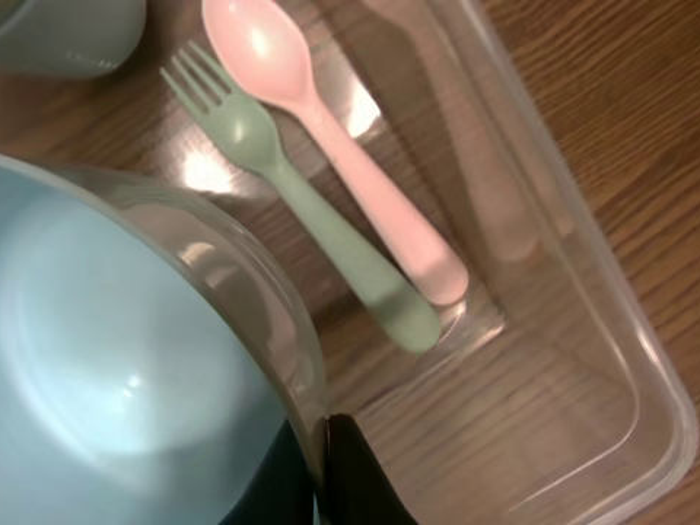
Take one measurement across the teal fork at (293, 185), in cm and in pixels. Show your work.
Actual span ≈ 16.6 cm
Opposite edges: (175, 55), (435, 341)
Span in pixels = √((435 − 175)² + (341 − 55)²) = 387 px
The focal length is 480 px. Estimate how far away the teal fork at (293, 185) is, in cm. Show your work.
Distance = focal length × actual span / span in pixels = 480 × 16.6 / 387 = 20.6 cm
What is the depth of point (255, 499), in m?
0.061
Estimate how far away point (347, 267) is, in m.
0.208
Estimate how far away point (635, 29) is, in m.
0.194
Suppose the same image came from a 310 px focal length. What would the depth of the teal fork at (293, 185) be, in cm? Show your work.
Distance = focal length × actual span / span in pixels = 310 × 16.6 / 387 = 13.3 cm
